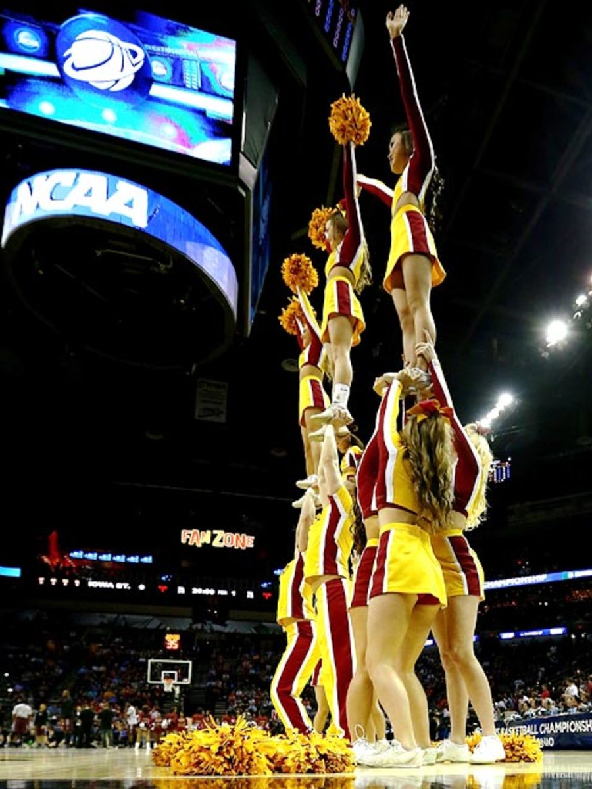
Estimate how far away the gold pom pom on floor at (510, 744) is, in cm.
385.4
